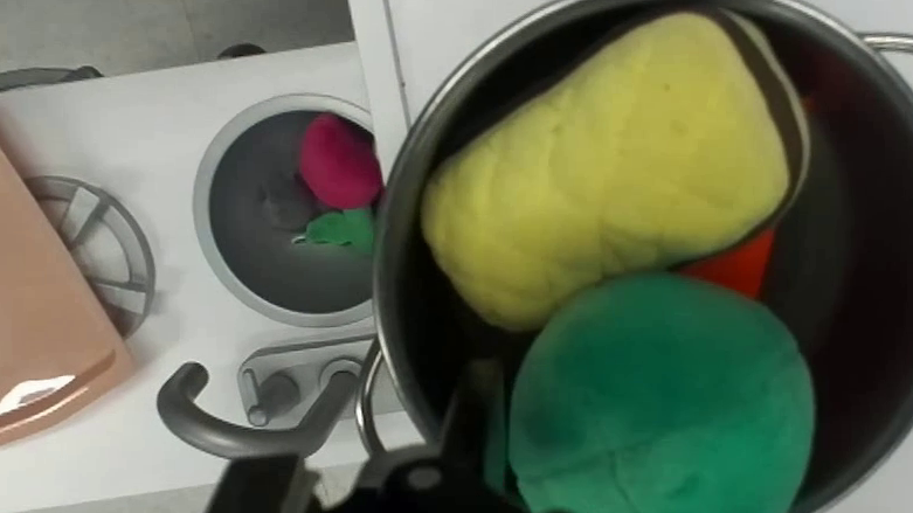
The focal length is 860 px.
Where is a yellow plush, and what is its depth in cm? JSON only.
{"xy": [610, 170], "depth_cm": 16.8}
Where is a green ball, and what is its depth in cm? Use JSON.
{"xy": [663, 415], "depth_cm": 15.0}
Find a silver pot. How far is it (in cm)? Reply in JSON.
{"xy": [896, 263], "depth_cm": 19.8}
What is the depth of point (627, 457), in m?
0.151
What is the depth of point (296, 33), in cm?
99.3
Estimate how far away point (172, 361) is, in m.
0.611
